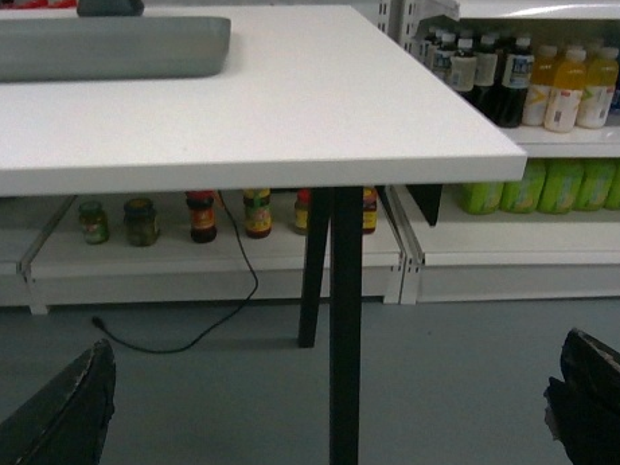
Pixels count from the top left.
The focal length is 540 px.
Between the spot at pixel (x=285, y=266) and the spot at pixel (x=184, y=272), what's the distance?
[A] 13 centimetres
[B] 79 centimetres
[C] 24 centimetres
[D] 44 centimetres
[C] 24 centimetres
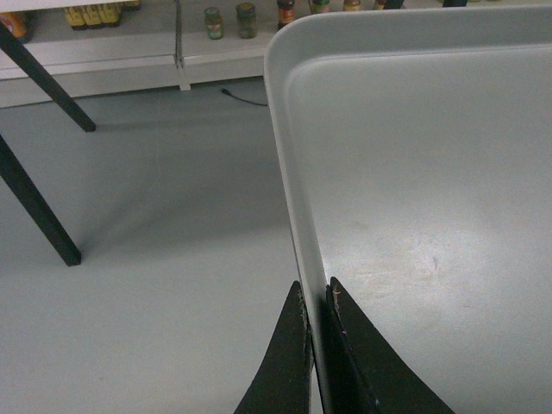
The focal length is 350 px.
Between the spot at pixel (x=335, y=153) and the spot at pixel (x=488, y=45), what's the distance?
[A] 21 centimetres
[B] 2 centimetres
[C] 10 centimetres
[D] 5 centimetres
[C] 10 centimetres
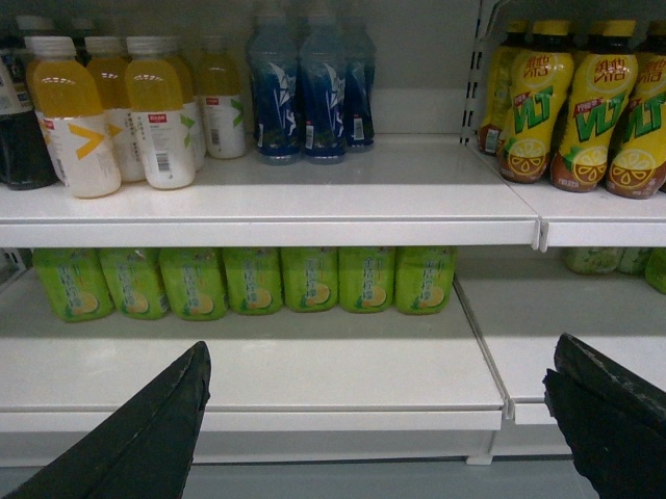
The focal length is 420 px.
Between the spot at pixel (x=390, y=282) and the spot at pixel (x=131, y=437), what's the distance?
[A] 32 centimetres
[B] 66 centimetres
[B] 66 centimetres
